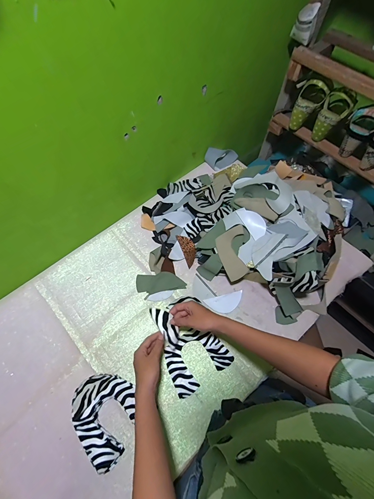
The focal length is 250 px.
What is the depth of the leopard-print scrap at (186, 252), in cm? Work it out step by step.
Edge pixels: (177, 235), (190, 268)
Actual size: about 10.3 cm
Size in pixels = sqrt((190 - 177)^2 + (268 - 235)^2) = 35 px
Distance = focal length * actual size / size in pixels = 250 * 10.3 / 35 = 73.6 cm
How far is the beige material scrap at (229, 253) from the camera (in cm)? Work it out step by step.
Edge pixels: (229, 229), (234, 282)
Actual size: about 14.2 cm
Size in pixels = sqrt((234 - 229)^2 + (282 - 229)^2) = 53 px
Distance = focal length * actual size / size in pixels = 250 * 14.2 / 53 = 67.0 cm
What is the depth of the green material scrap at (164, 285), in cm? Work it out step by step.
Edge pixels: (136, 289), (186, 283)
Actual size: about 14.0 cm
Size in pixels = sqrt((186 - 136)^2 + (289 - 283)^2) = 50 px
Distance = focal length * actual size / size in pixels = 250 * 14.0 / 50 = 70.0 cm
